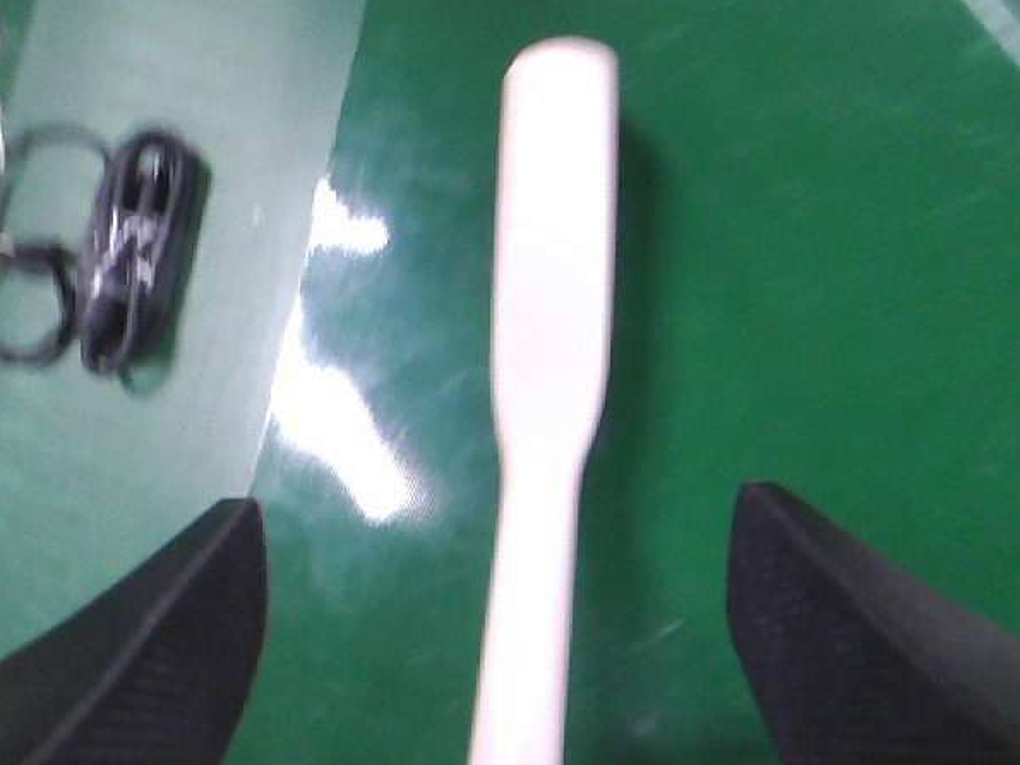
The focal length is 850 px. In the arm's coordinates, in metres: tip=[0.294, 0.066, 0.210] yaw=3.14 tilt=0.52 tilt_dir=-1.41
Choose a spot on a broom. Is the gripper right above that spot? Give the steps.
Broom: pixel (551, 265)
Going straight down, the gripper lands at: (526, 503)
Offset right in the image ≈ 0.007 m
Offset up in the image ≈ 0.076 m
Image right, in the arm's axes = (cos(yaw), sin(yaw)) = (cos(3.14), sin(3.14)) = (-1.000, 0.002)
Image up, in the arm's axes = (-sin(yaw), cos(yaw)) = (-0.002, -1.000)
Move = offset right × image right + offset up × image up = 0.007 × (-1.000, 0.002) + 0.076 × (-0.002, -1.000) = (-0.007, -0.076) m
New position = tip + move = (0.294, 0.066) + (-0.007, -0.076) = (0.287, -0.010) m
Distance to move = √((-0.007)² + (-0.076)²) = 0.076 m
Lined up (within 0.02 m)? 0.076 ≥ 0.02, so no
